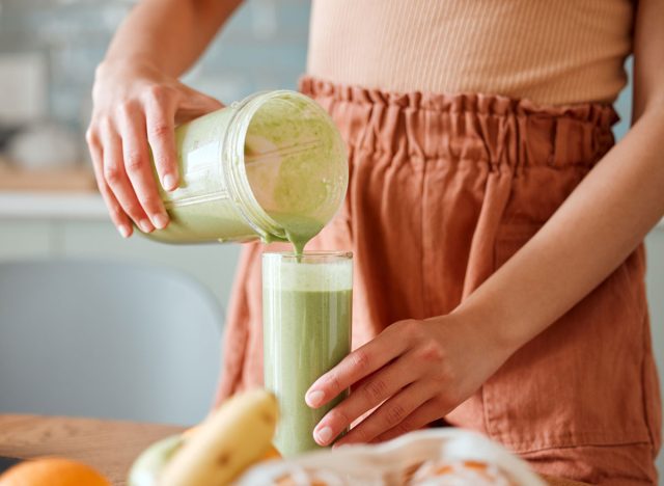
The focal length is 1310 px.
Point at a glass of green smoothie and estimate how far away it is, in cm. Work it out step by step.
Position in the image: (304, 334)
Endpoints: (292, 455), (312, 251)
Apparent size = √((312 − 292)² + (455 − 251)²) = 205 px
True size ≈ 15.0 cm
Depth = focal length × true size / apparent size = 1310 × 15.0 / 205 = 95.9 cm
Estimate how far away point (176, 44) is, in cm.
128.4
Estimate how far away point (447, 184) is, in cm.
115.5
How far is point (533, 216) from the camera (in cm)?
116.0
